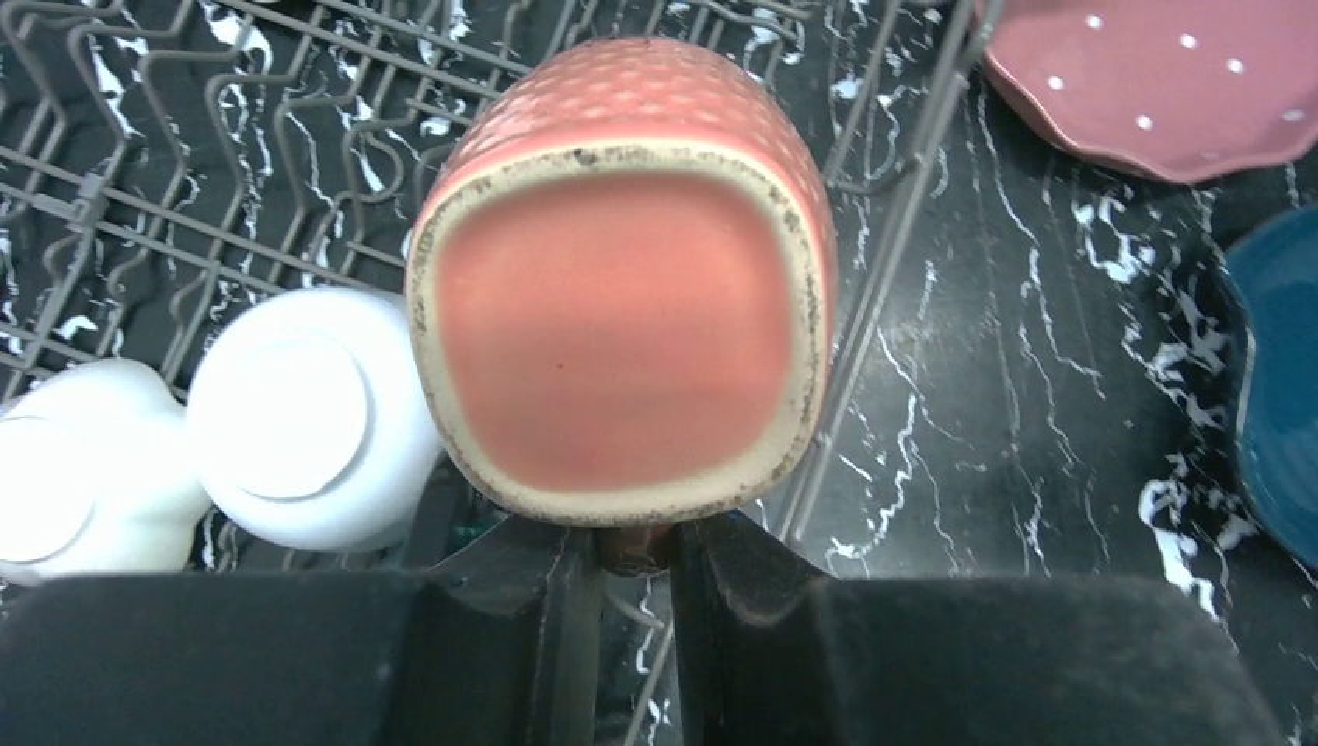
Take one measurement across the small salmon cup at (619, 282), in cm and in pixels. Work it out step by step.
Physical size ≈ 4.9 cm
Opposite edges: (406, 282), (835, 282)
Apparent size = 835 − 406 = 429 px
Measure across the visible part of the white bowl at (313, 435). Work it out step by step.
Physical size ≈ 9.6 cm
Opposite edges: (275, 297), (344, 550)
Apparent size = √((344 − 275)² + (550 − 297)²) = 262 px
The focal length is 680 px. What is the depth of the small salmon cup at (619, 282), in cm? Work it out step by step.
Distance from the camera = focal length × physical size ÷ apparent size = 680 × 4.9 ÷ 429 = 7.8 cm
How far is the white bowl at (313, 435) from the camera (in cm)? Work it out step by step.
Distance from the camera = focal length × physical size ÷ apparent size = 680 × 9.6 ÷ 262 = 24.9 cm
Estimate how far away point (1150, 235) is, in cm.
30.9
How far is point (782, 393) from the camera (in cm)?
7.9
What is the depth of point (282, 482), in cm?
22.8
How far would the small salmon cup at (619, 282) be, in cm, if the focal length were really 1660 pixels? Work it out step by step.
Distance from the camera = focal length × physical size ÷ apparent size = 1660 × 4.9 ÷ 429 = 19.0 cm
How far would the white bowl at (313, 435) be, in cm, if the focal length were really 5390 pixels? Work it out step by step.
Distance from the camera = focal length × physical size ÷ apparent size = 5390 × 9.6 ÷ 262 = 197.5 cm
